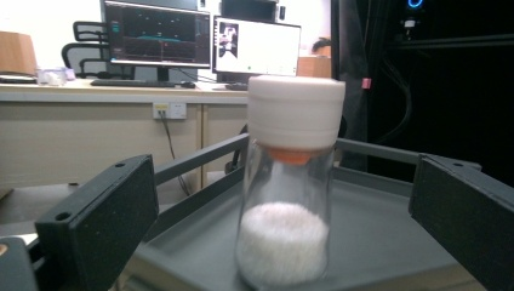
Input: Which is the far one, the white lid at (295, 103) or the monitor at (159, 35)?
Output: the monitor
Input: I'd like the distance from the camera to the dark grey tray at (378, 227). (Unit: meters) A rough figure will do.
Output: 0.28 meters
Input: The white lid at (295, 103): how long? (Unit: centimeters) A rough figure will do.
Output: 6 centimeters
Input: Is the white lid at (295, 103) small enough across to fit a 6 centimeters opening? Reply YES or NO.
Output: YES
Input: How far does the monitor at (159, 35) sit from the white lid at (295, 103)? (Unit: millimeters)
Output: 1785 millimeters
